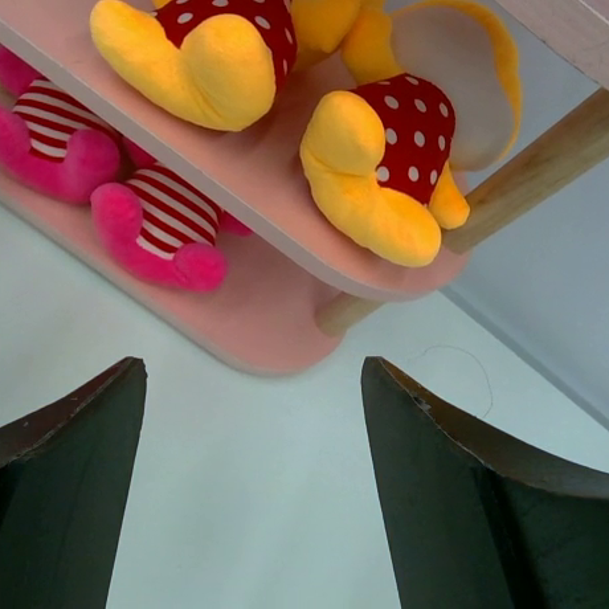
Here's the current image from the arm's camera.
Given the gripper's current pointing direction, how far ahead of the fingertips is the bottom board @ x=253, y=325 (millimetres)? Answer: 189 millimeters
